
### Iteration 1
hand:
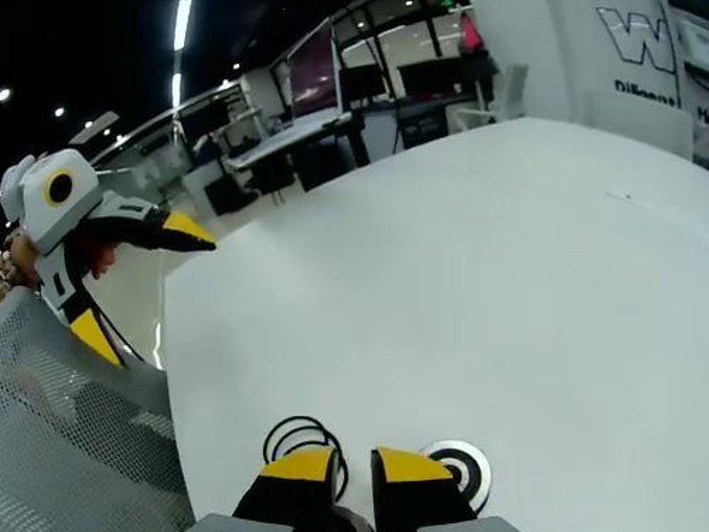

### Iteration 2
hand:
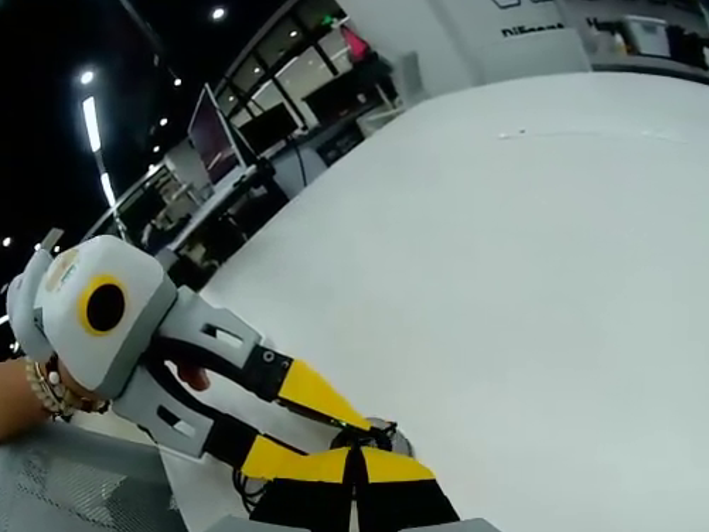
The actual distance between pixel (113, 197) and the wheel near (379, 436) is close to 5747 mm.
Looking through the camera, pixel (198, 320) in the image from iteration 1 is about 306 mm away.
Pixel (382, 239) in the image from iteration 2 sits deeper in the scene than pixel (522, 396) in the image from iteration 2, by 190 mm.
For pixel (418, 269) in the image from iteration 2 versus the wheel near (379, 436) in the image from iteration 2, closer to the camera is the wheel near (379, 436) in the image from iteration 2.
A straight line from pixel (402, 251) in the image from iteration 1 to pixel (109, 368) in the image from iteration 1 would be 328 mm long.
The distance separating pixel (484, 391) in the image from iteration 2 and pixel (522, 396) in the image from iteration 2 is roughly 22 mm.
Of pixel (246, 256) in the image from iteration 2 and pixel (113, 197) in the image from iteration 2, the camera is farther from pixel (113, 197) in the image from iteration 2.
